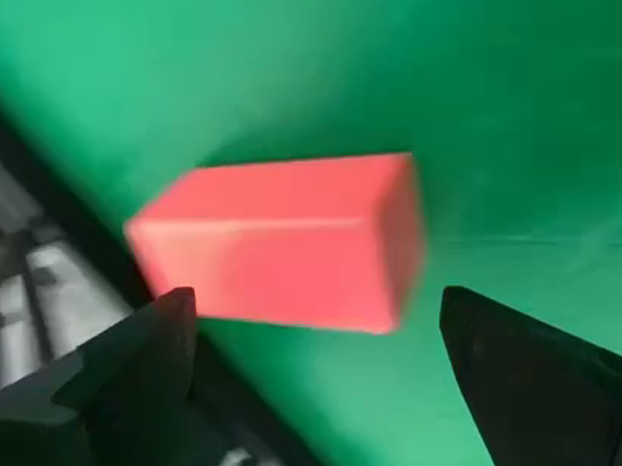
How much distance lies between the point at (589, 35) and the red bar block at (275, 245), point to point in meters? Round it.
~0.07 m.

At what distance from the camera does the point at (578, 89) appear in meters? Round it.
~0.10 m.

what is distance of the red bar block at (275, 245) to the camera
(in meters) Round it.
~0.10 m.

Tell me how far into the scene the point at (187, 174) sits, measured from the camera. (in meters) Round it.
~0.14 m.

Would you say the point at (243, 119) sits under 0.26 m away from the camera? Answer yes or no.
Yes.

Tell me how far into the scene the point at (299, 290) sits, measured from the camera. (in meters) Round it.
~0.11 m.

